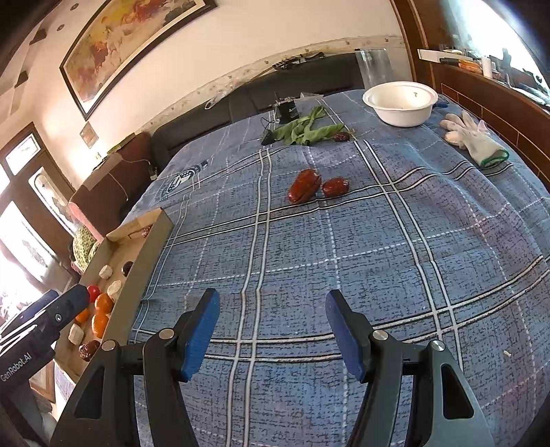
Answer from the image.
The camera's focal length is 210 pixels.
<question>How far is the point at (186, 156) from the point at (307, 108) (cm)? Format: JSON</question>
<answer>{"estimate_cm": 39.1}</answer>
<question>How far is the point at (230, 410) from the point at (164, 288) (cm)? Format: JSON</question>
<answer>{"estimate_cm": 16.9}</answer>
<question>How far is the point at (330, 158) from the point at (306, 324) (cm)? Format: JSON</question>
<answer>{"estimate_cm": 22.5}</answer>
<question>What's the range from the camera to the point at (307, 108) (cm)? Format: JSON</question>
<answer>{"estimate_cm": 49.1}</answer>
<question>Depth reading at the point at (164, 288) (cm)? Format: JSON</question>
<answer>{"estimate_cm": 23.4}</answer>
